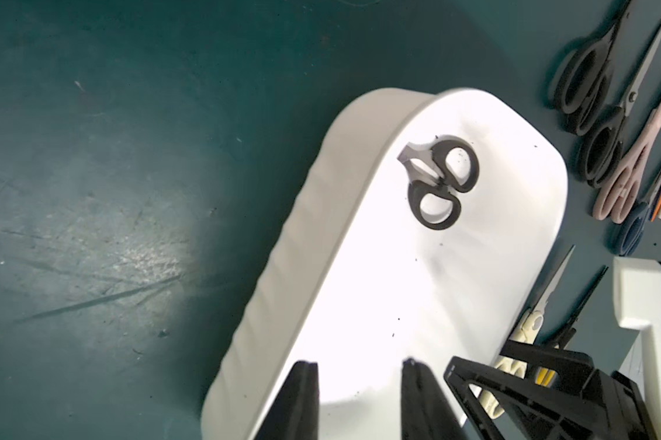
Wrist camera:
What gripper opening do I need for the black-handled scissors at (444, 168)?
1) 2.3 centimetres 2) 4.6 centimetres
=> 2) 4.6 centimetres
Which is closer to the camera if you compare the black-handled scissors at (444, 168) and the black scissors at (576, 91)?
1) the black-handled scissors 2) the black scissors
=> 1) the black-handled scissors
